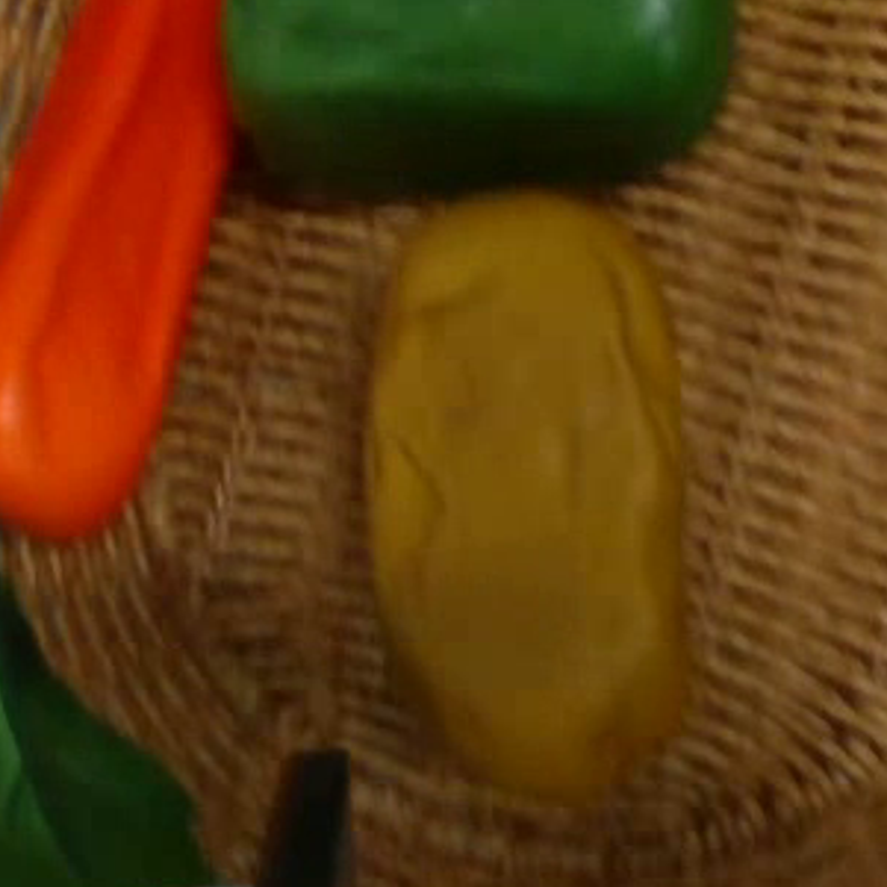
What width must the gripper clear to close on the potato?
4.7 cm
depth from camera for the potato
26.1 cm
